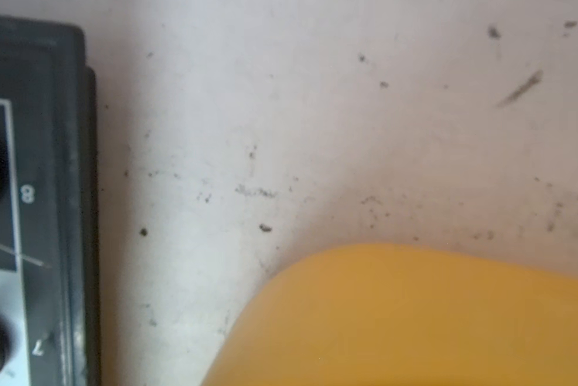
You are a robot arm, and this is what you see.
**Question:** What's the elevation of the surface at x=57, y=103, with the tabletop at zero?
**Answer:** 2.1 cm.

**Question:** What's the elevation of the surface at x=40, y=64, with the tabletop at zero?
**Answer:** 2.1 cm.

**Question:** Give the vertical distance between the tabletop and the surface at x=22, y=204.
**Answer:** 2.0 cm.

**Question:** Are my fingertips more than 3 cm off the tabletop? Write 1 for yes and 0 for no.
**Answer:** 0.

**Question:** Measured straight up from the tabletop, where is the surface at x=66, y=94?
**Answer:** 2.1 cm.

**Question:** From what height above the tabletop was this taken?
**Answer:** 9.7 cm.

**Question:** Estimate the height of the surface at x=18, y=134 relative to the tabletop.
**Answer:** 2.0 cm.

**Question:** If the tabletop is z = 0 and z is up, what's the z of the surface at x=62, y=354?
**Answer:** 2.0 cm.

